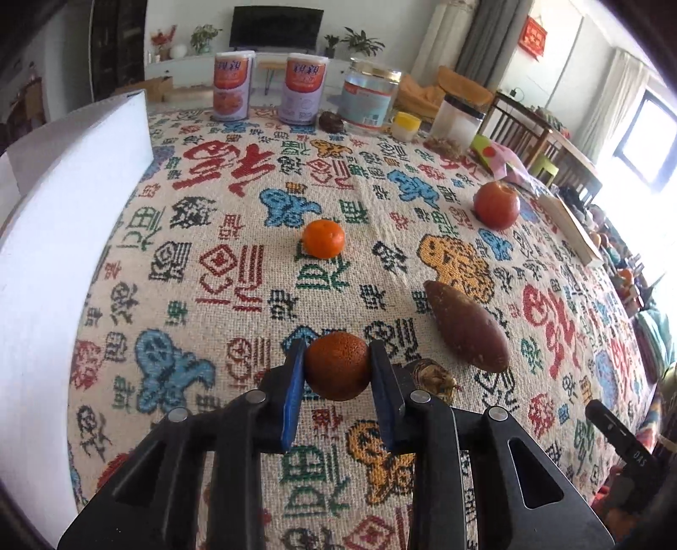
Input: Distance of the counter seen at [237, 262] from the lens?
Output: 0.193 meters, roughly.
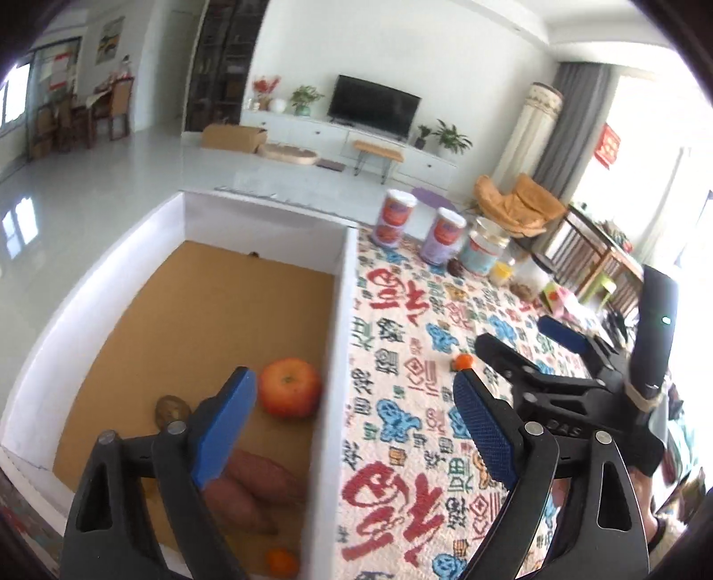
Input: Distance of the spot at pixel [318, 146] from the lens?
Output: 2.525 meters, roughly.
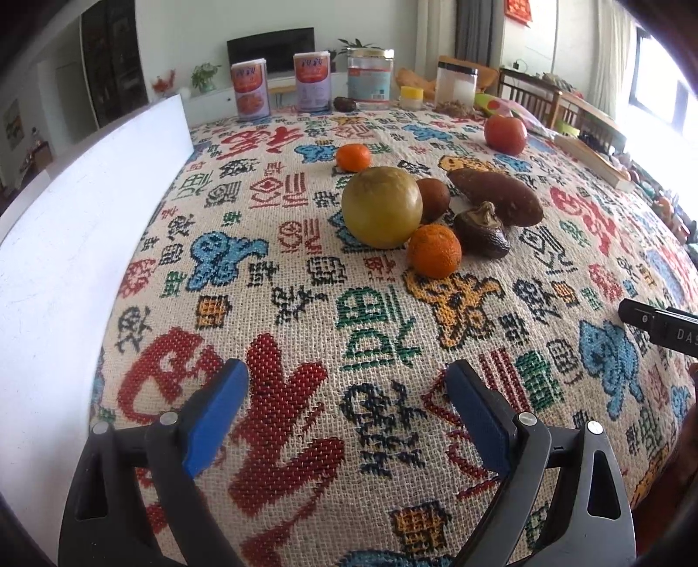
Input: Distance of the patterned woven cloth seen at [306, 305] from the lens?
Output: 0.141 meters, roughly.
